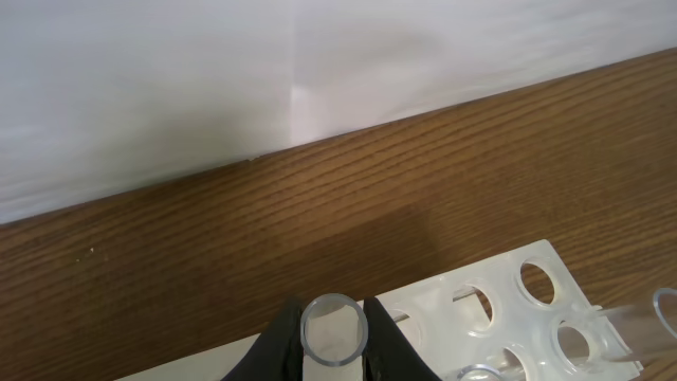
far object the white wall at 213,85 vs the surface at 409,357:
The white wall at 213,85
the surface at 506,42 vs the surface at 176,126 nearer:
The surface at 176,126
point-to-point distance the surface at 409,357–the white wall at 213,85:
0.182m
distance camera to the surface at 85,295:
0.203m
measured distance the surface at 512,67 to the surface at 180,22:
0.272m
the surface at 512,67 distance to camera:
0.301m
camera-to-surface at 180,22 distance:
0.162m
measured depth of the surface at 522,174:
0.280m
